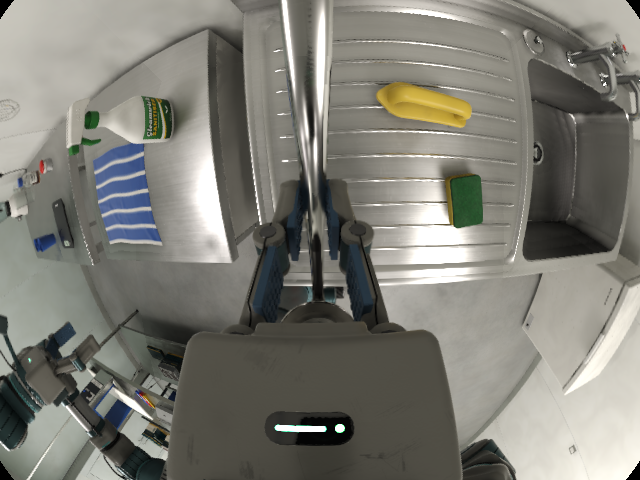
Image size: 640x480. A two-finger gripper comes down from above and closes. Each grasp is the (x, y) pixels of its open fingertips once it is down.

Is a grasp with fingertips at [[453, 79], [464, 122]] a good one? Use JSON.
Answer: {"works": false, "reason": "off_balance"}

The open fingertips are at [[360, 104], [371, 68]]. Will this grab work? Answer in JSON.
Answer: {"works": false, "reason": "misses"}

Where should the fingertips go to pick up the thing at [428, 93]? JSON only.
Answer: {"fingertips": [[420, 122], [432, 82]]}

